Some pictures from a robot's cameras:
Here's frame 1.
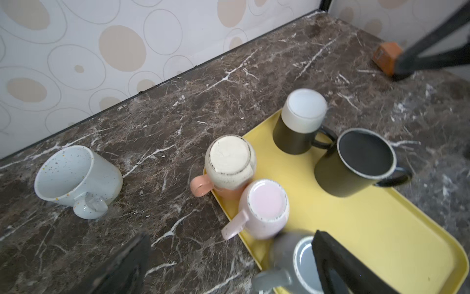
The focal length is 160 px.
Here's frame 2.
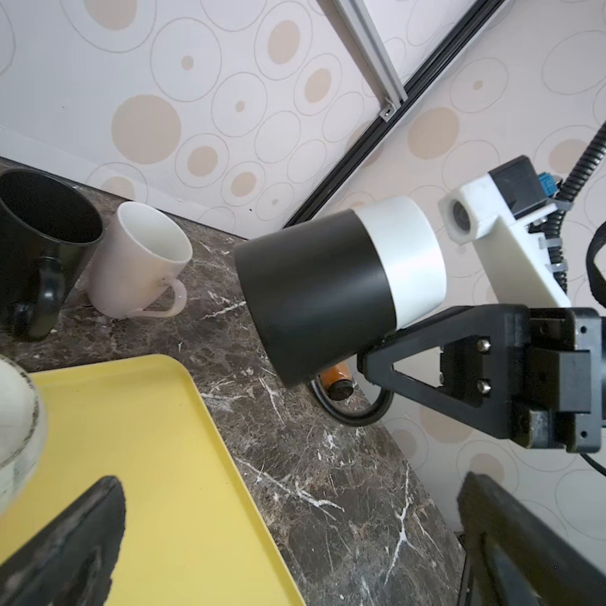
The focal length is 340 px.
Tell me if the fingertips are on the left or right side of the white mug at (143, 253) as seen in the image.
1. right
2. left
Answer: 1
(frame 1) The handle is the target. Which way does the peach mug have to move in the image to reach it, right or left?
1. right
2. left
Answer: 2
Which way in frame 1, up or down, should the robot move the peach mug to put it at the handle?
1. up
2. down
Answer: 2
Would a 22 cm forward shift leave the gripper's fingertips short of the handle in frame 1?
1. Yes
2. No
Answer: 2
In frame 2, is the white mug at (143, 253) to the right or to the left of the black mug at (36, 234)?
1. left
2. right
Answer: 2
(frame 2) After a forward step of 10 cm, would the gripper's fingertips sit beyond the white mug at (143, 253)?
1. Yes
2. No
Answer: 2
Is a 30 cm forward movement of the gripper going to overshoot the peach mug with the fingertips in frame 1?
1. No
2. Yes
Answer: 2
